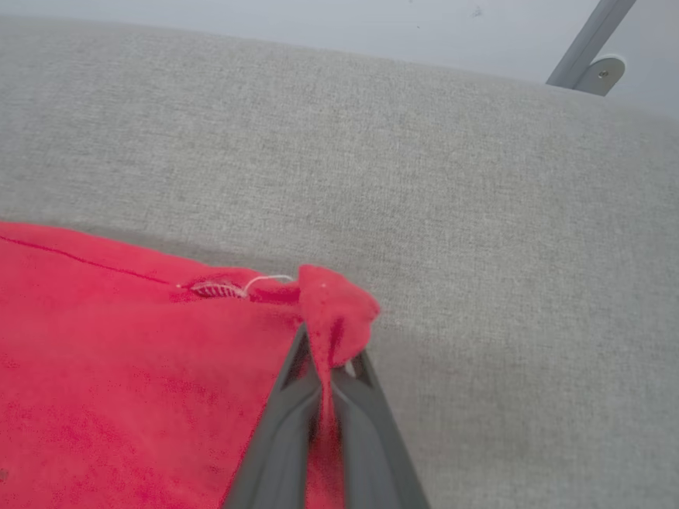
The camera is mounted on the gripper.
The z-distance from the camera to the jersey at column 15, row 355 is 15 cm.
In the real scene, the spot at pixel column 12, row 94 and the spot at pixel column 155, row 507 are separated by 26 cm, point to point.
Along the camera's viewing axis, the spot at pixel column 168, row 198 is 20 cm out.
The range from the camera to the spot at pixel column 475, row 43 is 41 cm.
